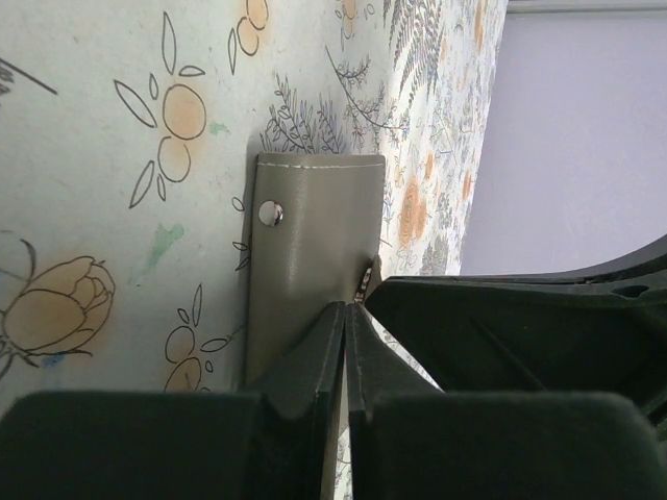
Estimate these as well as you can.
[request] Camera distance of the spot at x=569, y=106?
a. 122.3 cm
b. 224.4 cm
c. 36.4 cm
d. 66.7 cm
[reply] d
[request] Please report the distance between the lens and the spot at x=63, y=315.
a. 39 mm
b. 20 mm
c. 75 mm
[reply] c
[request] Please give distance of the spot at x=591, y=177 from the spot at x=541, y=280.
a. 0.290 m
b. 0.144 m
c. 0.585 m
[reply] c
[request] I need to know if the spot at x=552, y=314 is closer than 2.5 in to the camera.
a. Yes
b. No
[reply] b
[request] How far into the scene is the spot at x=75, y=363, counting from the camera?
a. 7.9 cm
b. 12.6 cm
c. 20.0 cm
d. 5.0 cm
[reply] a
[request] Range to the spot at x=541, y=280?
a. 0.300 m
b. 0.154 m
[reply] b
